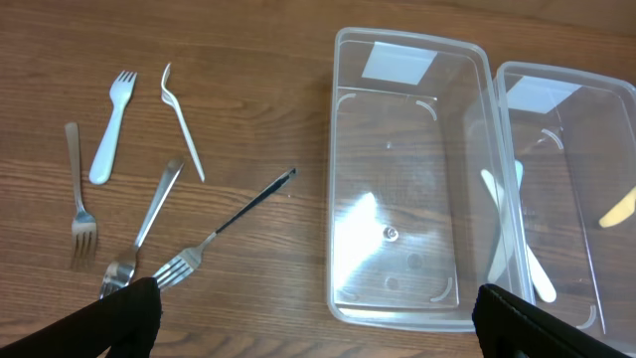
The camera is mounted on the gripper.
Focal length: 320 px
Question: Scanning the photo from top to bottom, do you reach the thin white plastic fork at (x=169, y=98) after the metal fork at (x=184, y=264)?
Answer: No.

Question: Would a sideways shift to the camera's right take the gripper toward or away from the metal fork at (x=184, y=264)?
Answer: Away from.

